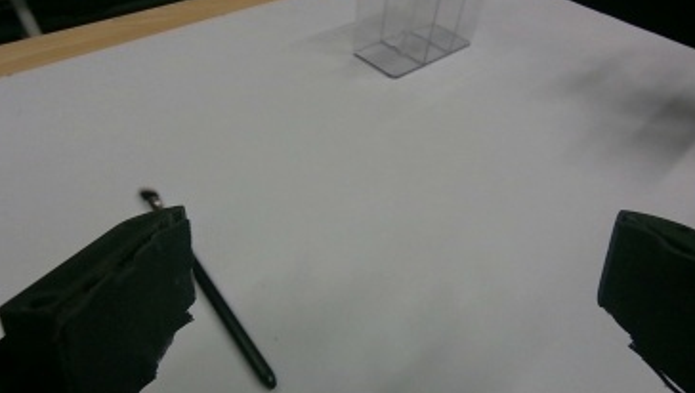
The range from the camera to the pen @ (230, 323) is twenty-one centimetres.
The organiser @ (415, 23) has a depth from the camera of thirty-six centimetres.
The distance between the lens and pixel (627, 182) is thirty-two centimetres.
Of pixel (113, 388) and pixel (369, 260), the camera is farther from pixel (369, 260).
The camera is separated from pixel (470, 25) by forty-three centimetres.
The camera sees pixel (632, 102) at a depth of forty centimetres.
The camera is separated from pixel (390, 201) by twenty-eight centimetres.
